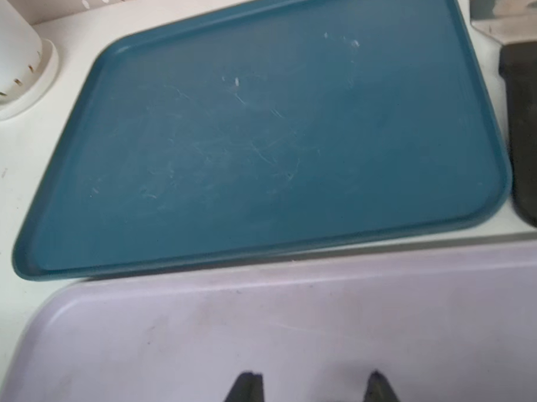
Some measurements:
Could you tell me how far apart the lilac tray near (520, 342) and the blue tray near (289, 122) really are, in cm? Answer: about 20.8 centimetres
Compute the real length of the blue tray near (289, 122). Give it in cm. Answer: about 38.3 centimetres
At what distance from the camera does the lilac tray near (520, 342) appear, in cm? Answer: about 20.1 centimetres
